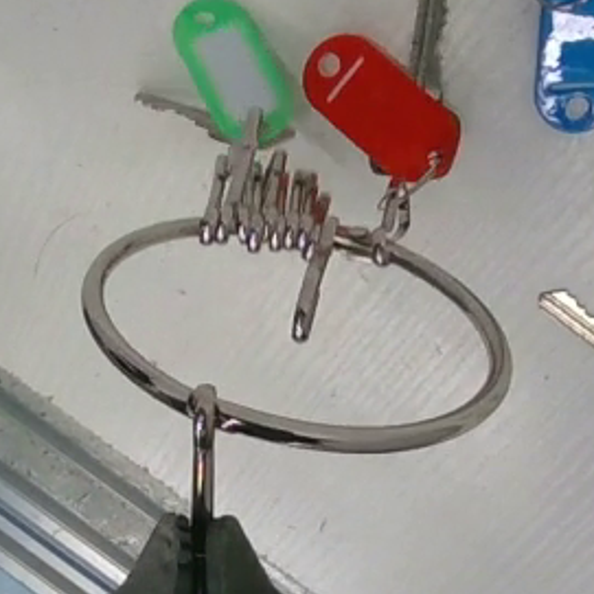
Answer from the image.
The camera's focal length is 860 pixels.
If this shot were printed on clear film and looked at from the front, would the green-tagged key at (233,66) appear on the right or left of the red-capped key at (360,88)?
left

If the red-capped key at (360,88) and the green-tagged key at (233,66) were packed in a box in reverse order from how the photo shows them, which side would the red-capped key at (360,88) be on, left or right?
left

